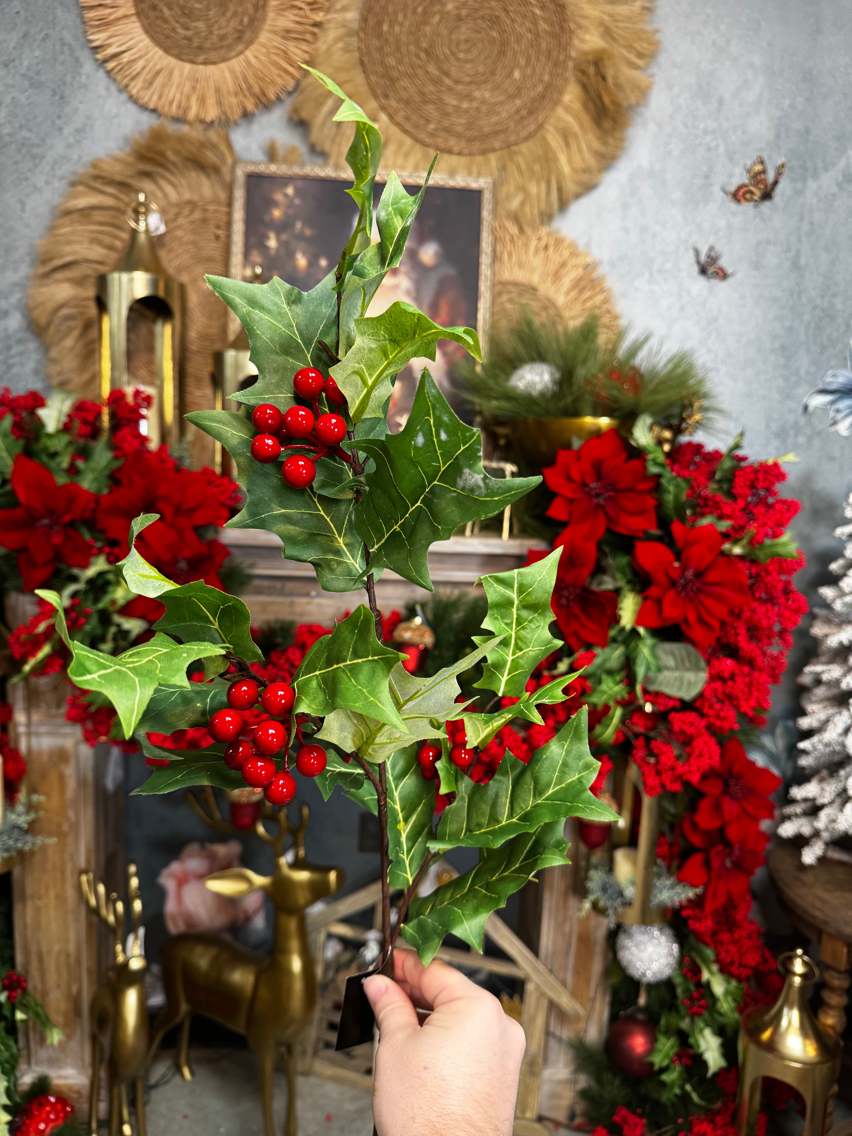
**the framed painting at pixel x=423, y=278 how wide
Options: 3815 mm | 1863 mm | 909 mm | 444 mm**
444 mm

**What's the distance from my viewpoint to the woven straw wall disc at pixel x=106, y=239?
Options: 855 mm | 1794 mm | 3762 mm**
1794 mm

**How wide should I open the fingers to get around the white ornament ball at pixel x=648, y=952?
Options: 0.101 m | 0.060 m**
0.101 m

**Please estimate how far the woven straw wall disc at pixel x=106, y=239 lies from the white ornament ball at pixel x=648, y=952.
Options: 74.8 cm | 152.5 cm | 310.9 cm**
152.5 cm

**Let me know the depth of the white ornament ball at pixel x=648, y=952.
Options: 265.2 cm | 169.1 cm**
169.1 cm

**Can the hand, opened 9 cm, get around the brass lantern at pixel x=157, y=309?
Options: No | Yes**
No

